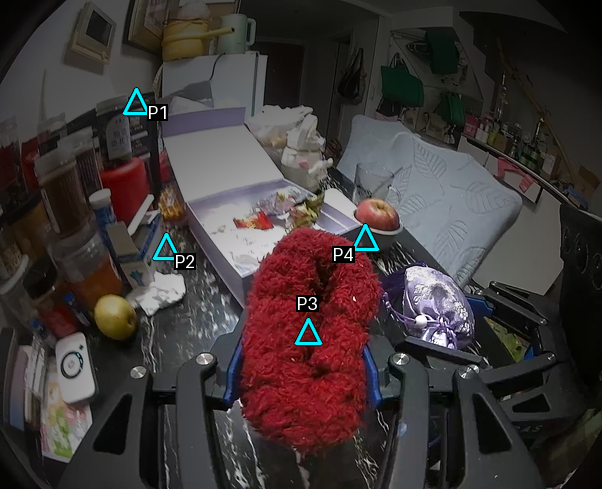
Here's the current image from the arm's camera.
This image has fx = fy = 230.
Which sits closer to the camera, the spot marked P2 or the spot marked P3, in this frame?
the spot marked P3

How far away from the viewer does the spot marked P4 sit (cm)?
38.4cm

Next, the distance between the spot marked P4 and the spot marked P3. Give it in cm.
32.1cm

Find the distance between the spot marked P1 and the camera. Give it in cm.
29.5cm

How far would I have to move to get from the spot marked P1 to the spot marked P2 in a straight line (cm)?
31.3cm

